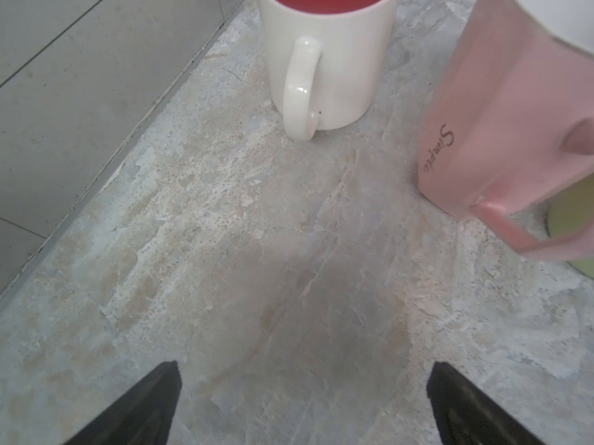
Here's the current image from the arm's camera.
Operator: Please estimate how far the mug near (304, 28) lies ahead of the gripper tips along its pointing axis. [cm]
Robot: 10.4
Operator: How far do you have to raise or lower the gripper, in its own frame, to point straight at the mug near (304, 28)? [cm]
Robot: up 11.1
